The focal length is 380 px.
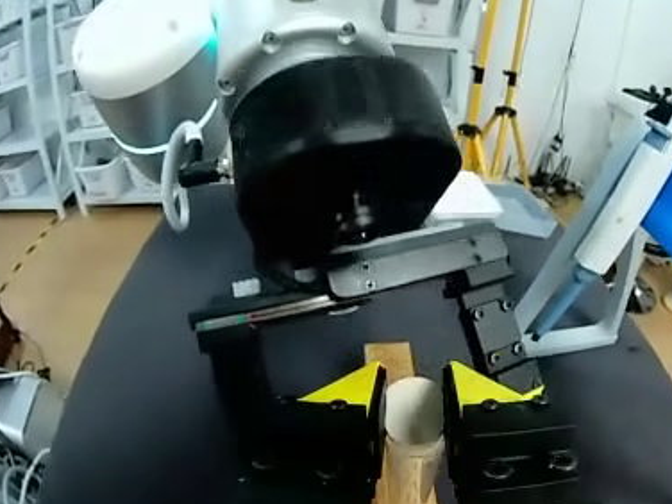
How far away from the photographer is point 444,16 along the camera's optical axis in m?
1.412

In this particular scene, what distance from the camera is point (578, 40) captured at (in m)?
1.792

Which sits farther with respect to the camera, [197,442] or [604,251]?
[197,442]

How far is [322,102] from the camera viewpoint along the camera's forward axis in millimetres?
83

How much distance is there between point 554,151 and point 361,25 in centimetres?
259.3

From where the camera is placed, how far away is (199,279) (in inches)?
19.00

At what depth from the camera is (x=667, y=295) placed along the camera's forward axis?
4.408 ft

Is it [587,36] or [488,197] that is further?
[587,36]

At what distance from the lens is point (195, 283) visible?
0.479 m

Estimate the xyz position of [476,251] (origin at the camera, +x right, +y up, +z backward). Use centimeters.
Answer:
(5.6, 0.0, -14.3)

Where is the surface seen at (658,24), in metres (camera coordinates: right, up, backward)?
(2.234, 1.674, -1.585)

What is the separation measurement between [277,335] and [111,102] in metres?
0.290

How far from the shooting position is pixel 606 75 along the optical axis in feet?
6.261

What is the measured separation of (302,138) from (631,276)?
37.1 centimetres

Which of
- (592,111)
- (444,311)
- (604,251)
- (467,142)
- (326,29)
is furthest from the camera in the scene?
(592,111)

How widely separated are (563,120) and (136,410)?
273.9cm

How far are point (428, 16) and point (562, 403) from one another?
1.642 meters

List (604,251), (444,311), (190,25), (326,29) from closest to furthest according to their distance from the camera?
(326,29), (190,25), (604,251), (444,311)

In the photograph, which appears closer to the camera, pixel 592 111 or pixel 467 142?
pixel 467 142

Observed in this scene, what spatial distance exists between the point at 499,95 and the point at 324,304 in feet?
7.722

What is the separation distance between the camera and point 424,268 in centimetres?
14.1

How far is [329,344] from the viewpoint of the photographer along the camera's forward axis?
398mm

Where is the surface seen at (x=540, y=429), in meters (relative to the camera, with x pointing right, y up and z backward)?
(0.050, -0.047, -0.079)
